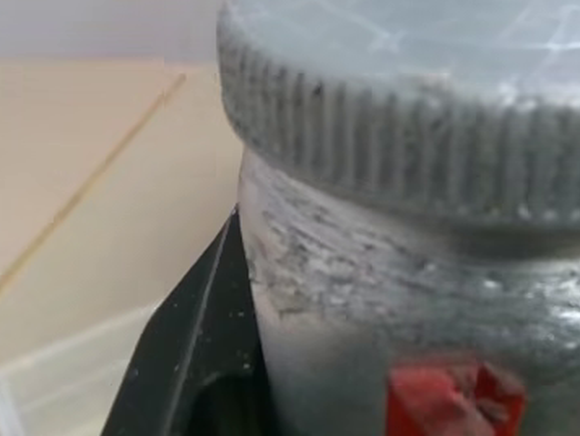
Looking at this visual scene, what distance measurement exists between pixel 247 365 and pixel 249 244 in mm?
11

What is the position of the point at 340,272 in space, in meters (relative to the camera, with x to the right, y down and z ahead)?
(0.004, 0.005, 0.056)

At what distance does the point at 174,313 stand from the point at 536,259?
3.7 centimetres

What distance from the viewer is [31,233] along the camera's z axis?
1.441ft

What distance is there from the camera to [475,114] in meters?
0.050

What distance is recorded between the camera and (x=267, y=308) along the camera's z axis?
0.202ft

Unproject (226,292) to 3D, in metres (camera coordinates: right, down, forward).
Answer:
(-0.006, 0.008, 0.070)

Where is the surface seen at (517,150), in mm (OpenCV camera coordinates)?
(19, -5, 51)

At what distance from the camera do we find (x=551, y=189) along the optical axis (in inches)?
2.02

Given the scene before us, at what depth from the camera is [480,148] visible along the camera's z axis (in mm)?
51

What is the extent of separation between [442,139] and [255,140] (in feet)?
0.053

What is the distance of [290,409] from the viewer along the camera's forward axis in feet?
0.210

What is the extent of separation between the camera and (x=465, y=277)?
0.177 ft

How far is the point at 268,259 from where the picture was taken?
0.195ft

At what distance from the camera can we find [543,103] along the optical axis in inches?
1.93
